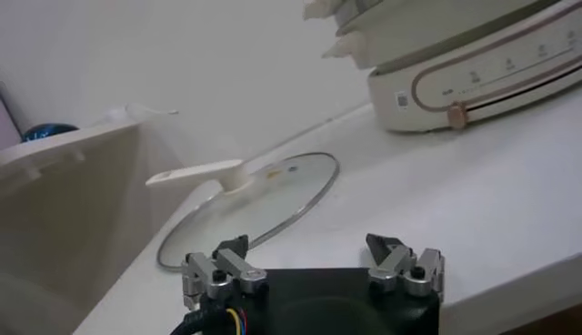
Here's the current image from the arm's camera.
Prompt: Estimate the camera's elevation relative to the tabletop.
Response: ~0.140 metres.

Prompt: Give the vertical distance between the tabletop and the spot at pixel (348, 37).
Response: ~0.146 metres.

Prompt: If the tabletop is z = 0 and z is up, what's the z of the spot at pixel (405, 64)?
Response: ~0.090 metres.

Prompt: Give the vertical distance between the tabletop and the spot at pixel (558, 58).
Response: ~0.046 metres.

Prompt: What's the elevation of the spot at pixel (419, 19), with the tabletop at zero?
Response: ~0.130 metres.

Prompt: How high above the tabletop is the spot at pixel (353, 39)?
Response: ~0.141 metres.

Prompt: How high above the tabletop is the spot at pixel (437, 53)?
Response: ~0.091 metres.

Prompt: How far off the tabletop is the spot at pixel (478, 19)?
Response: ~0.107 metres.

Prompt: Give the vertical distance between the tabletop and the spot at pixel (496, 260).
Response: ~0.000 metres.

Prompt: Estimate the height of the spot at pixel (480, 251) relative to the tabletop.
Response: ~0.000 metres.

